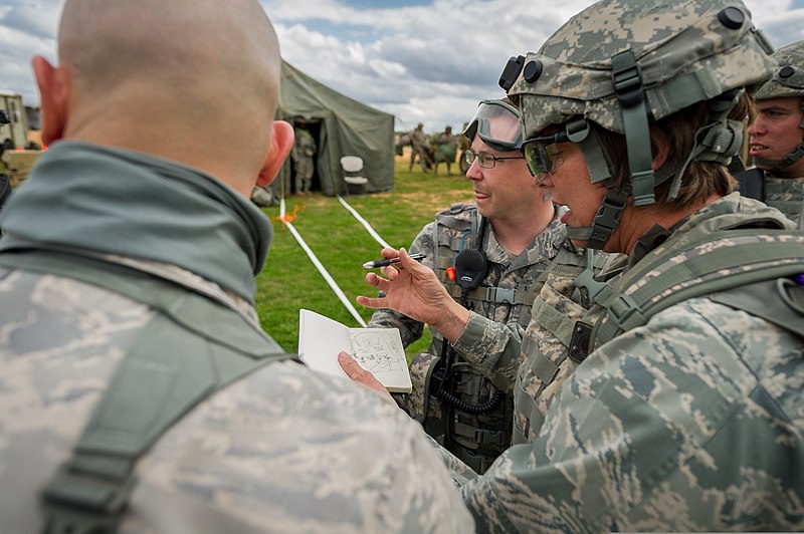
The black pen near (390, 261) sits 131.0 centimeters from the camera.
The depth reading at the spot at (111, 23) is 70.9 centimeters.
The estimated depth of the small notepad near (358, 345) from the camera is 127.8 centimeters.
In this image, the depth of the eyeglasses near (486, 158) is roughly 148.1 centimeters.
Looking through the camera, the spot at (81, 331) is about 63.7 centimeters away.
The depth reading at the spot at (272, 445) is 64.4 centimeters.
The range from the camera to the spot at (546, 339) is 104.2 centimeters.
